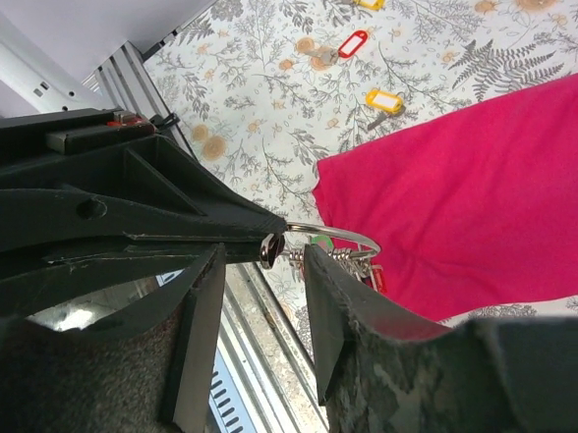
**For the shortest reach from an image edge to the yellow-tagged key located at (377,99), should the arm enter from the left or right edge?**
Right.

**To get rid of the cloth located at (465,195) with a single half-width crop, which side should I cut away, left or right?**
Right.

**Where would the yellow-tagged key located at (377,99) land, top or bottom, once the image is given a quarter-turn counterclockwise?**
Top.

